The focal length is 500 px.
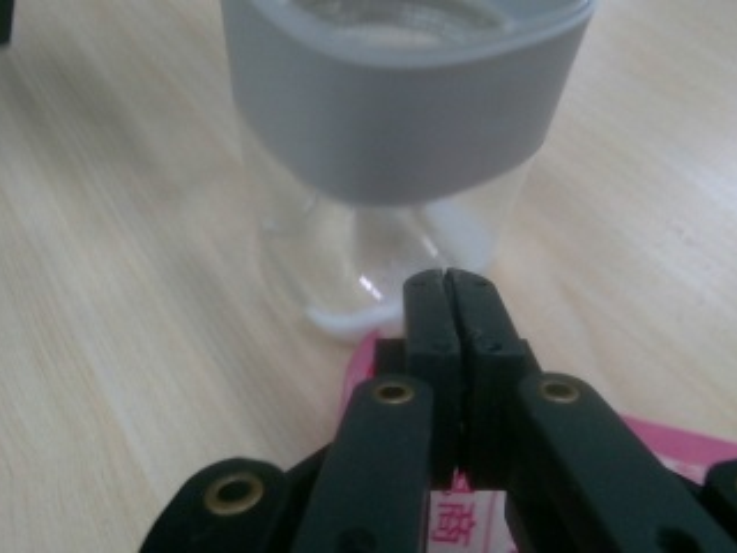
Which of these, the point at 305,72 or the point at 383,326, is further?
the point at 383,326

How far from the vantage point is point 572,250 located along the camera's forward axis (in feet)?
0.65

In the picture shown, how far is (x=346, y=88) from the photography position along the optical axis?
3.48 inches

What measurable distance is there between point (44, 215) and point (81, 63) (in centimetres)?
9.6

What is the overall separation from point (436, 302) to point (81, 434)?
0.365 ft

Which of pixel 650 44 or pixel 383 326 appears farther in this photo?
pixel 650 44

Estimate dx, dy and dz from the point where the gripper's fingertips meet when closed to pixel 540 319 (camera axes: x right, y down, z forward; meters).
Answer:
(0.046, 0.007, 0.065)

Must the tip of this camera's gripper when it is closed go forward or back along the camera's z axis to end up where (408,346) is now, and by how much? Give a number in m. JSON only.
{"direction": "back", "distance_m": 0.031}

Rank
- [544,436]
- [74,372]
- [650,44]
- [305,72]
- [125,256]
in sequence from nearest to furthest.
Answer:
[544,436], [305,72], [74,372], [125,256], [650,44]

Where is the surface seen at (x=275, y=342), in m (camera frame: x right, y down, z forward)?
(-0.030, 0.021, 0.163)

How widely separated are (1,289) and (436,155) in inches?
5.89

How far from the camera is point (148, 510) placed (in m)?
0.13

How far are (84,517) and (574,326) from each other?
16.0 centimetres

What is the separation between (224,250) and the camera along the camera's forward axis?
0.18 metres

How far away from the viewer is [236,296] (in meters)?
0.17

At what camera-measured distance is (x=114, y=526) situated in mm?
130

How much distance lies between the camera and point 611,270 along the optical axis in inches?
7.59

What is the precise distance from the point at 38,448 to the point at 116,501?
27mm

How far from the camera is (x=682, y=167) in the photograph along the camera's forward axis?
0.24 meters

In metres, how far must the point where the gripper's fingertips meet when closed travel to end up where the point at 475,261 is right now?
0.08

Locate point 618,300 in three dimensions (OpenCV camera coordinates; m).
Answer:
(0.095, 0.009, 0.184)

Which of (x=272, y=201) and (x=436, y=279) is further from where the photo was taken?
(x=272, y=201)

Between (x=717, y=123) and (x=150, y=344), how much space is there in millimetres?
297

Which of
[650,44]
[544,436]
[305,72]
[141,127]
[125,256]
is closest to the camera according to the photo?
[544,436]

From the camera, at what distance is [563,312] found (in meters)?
0.18

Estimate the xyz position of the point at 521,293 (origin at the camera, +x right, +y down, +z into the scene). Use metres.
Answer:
(0.057, 0.006, 0.183)

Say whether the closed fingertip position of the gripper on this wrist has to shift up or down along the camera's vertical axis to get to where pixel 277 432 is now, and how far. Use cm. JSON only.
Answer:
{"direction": "down", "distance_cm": 3.6}
